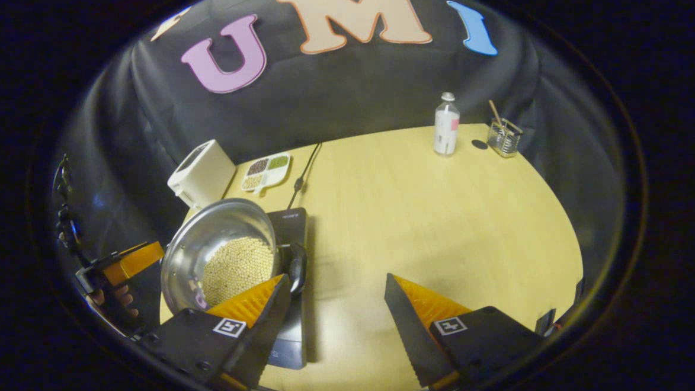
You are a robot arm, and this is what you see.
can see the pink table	NO.
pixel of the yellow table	(432, 221)
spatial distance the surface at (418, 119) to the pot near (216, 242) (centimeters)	70
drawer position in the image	No drawer in this image.
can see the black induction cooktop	YES.
